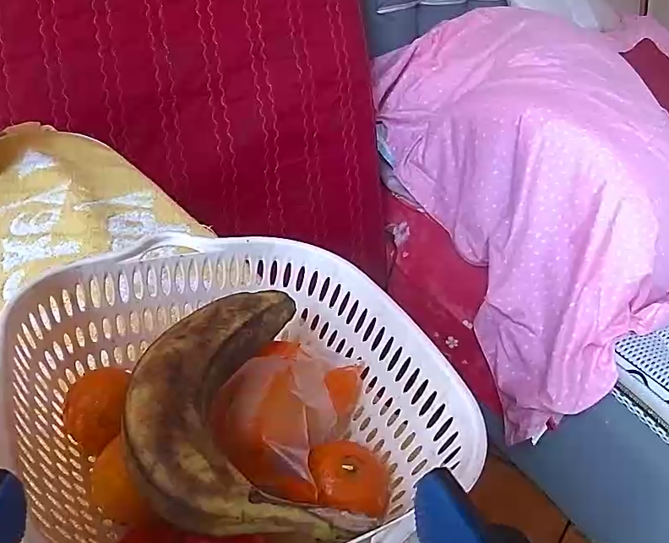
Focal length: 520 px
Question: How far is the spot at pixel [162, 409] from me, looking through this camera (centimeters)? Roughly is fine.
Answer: 16 cm

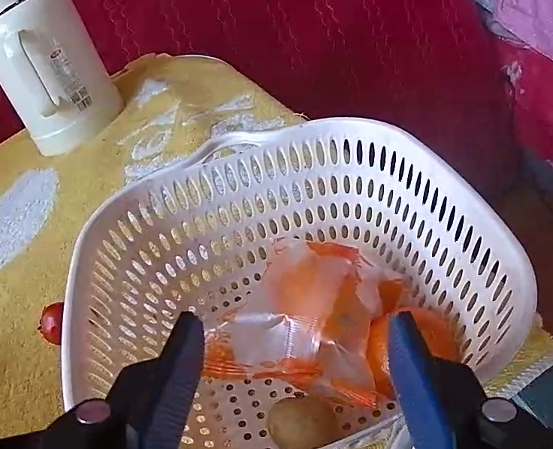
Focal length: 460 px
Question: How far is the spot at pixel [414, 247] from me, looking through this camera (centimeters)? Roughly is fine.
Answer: 21 cm

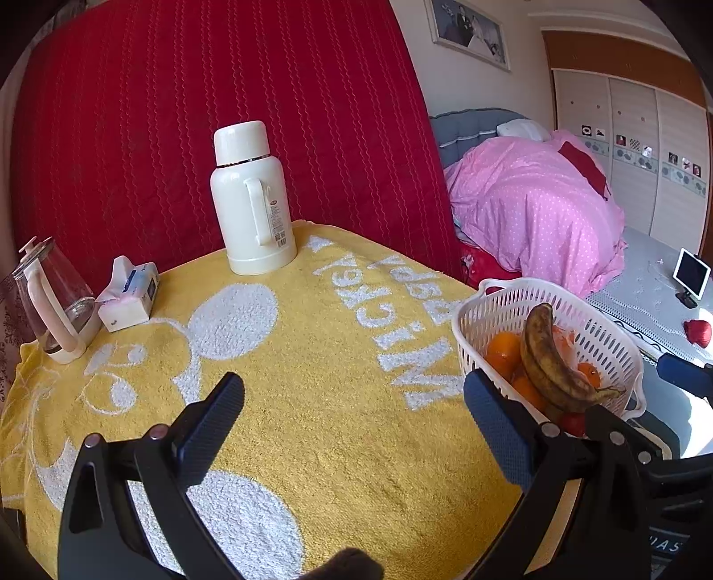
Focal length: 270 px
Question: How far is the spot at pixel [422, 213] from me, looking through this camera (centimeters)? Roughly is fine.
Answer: 105 cm

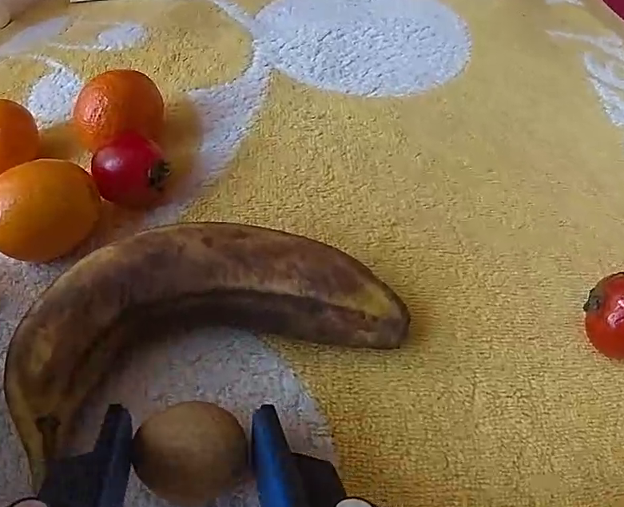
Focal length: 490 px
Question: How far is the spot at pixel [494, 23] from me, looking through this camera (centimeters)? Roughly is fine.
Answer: 29 cm

